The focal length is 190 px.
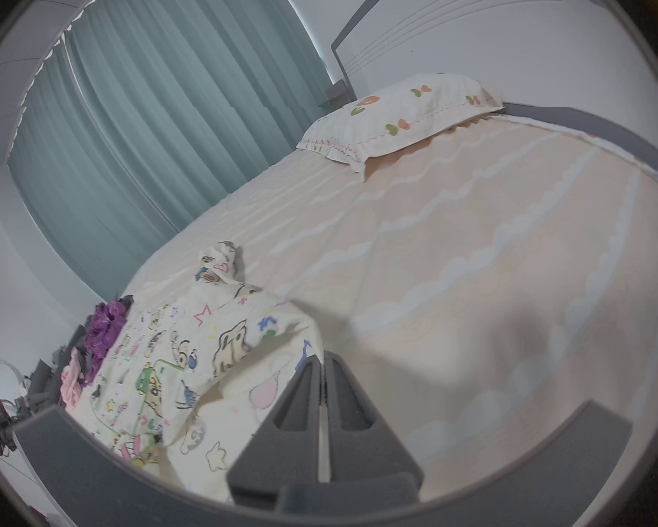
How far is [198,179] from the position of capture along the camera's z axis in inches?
45.39

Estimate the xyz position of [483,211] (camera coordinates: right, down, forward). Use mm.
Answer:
(136, -44, 139)

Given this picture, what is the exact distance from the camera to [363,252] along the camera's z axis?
0.172 m

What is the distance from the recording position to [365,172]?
278 millimetres

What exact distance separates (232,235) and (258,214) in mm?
76

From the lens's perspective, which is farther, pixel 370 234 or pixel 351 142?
pixel 351 142

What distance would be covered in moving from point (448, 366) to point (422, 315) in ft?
0.112

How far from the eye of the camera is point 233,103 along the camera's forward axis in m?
0.940

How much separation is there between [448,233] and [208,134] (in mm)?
1521

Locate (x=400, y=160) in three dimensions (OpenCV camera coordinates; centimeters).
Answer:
(11.8, -16.6, 27.8)

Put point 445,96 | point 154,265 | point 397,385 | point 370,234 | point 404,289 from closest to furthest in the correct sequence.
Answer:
1. point 397,385
2. point 404,289
3. point 370,234
4. point 445,96
5. point 154,265

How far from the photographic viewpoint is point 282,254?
0.231 m

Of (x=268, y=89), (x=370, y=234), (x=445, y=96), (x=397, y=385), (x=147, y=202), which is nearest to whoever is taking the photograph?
(x=397, y=385)

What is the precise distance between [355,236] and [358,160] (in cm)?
16.0

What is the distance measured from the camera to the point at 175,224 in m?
1.274

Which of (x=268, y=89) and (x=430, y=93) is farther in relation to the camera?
(x=268, y=89)

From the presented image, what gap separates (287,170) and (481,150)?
1.841 ft

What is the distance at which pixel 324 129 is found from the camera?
1.646 ft

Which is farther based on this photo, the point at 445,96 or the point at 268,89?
the point at 268,89

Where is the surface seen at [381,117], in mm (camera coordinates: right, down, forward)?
(93, -246, 271)

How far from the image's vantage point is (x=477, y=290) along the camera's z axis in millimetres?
102

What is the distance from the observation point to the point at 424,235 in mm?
154

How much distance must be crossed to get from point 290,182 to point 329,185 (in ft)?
0.603
